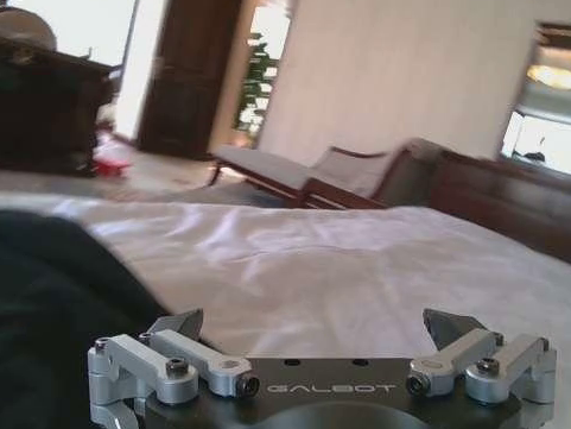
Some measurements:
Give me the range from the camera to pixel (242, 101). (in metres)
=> 5.535 m.
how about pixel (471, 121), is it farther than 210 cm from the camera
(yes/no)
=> Yes.
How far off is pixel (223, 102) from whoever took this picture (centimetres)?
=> 543.4 cm.
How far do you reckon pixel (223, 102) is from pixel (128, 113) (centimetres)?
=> 109.0 cm.
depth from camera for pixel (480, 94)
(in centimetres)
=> 344.8 cm.
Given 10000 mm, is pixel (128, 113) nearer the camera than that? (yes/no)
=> Yes.
